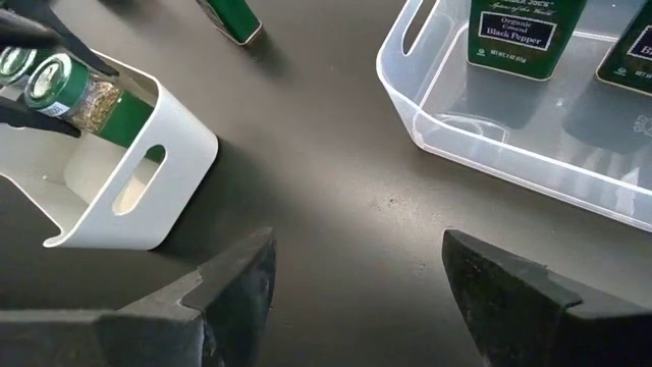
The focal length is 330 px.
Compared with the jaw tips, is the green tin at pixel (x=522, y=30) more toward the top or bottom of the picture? top
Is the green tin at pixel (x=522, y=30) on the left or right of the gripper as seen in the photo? right
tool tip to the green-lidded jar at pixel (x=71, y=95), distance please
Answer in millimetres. ~238 mm
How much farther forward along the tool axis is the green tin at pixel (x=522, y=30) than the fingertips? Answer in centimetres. ~12.4 cm
